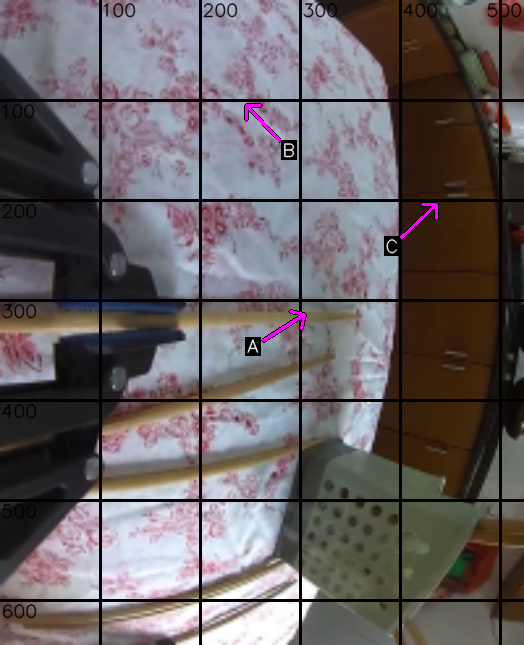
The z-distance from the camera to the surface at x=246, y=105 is 14.1 centimetres.
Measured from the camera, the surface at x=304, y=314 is 18.8 centimetres away.
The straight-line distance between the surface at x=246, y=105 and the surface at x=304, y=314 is 13.7 centimetres.
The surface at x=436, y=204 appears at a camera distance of 110.1 centimetres.
